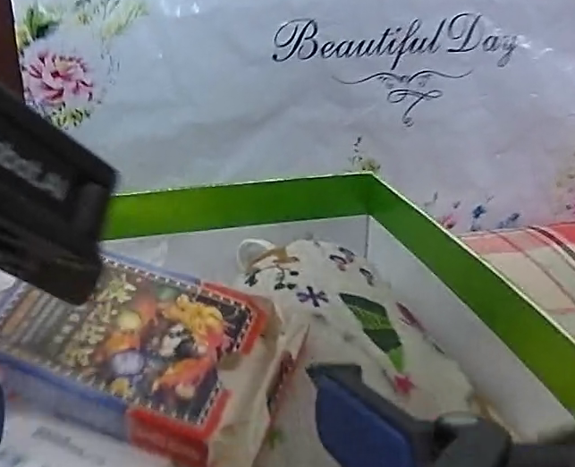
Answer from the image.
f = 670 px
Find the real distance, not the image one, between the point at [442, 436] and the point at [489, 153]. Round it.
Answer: 0.38 m
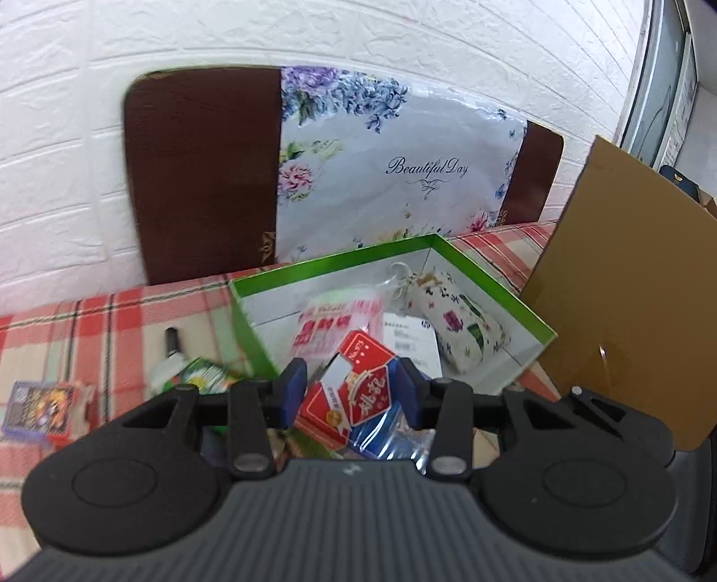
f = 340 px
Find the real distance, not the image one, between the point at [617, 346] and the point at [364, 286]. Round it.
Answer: 0.29 m
